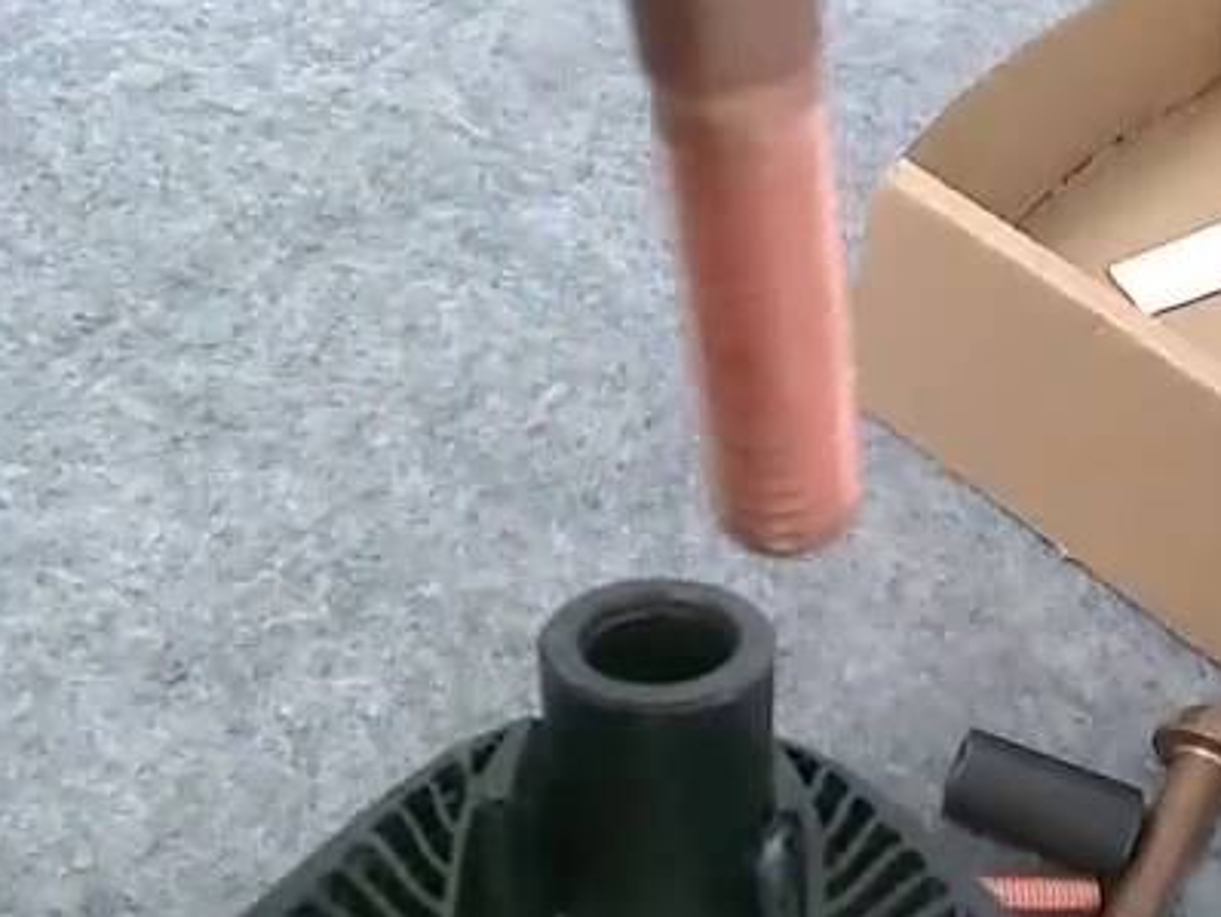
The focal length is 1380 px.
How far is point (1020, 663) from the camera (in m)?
0.291
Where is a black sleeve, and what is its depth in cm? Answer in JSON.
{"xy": [651, 786], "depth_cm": 11.6}
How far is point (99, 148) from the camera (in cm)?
36.0
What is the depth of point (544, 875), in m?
0.125
